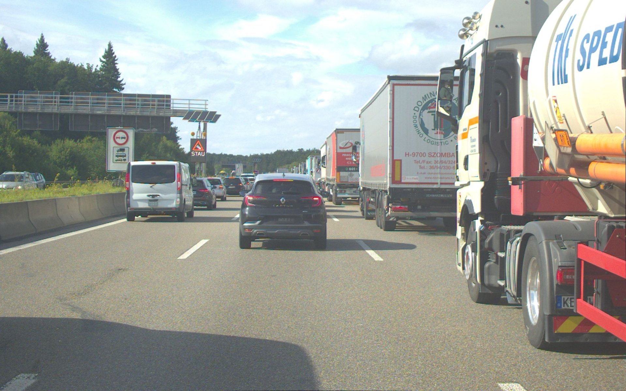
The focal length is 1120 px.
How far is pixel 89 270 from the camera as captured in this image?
17555mm

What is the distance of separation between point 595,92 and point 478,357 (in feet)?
7.86

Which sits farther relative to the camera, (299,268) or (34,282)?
(299,268)

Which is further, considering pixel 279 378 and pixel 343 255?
pixel 343 255

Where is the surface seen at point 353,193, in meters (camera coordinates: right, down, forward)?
(2.21, 0.09, 57.44)

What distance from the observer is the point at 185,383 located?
822 cm

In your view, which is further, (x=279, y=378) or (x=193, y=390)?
(x=279, y=378)

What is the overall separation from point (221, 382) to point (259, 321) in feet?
11.1

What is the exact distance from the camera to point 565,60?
9.81m

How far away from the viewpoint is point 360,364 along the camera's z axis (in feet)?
29.5

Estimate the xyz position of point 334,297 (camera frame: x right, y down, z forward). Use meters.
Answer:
(0.29, 1.32, 13.96)

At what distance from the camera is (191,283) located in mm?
15566

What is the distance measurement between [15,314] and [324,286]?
4.68 m

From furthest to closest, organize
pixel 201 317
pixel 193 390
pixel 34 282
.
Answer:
pixel 34 282 → pixel 201 317 → pixel 193 390

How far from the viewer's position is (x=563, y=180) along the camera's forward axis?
9908 mm

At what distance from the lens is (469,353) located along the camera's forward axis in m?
9.62

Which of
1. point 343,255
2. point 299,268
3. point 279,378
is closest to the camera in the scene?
point 279,378

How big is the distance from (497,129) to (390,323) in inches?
106

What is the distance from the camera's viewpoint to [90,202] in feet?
119

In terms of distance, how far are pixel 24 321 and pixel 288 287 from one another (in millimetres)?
4451

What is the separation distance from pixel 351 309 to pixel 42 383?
5.24 m

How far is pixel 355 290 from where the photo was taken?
48.9 feet

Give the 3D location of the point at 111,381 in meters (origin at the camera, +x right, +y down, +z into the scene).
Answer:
(-1.47, 1.39, 8.22)
